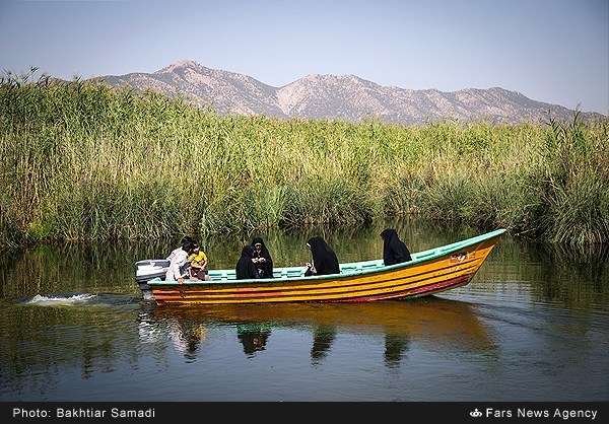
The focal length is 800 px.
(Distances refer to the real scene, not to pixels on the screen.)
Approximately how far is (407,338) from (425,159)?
53.5 feet

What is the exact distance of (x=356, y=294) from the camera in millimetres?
12828

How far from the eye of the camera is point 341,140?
27.3 m

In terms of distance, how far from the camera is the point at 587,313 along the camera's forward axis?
12047mm

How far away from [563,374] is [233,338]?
4.43 metres

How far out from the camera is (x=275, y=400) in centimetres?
853

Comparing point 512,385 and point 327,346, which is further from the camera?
point 327,346

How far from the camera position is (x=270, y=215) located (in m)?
23.3

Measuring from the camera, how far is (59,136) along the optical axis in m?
22.2

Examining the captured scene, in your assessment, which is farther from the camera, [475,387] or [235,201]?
[235,201]

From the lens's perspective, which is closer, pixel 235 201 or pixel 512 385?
pixel 512 385

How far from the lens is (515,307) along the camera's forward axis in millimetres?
12453

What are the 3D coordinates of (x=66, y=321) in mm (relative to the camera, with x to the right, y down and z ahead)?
(-3634, 1666, 12250)

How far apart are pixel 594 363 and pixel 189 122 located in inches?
686

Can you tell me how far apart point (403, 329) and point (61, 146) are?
13.6 meters

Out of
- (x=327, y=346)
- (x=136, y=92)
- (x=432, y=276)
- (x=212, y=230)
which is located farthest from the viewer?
(x=136, y=92)

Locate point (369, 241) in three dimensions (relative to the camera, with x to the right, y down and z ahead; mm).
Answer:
(1701, 778, 20844)

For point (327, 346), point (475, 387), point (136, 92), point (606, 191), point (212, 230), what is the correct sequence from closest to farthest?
point (475, 387) → point (327, 346) → point (606, 191) → point (212, 230) → point (136, 92)

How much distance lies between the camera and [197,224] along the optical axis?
21.7 metres

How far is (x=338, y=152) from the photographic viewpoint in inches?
1008

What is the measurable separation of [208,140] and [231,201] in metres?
2.34

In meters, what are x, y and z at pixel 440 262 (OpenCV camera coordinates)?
(2.14, 0.79, 12.68)

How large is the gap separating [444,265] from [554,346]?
279 cm
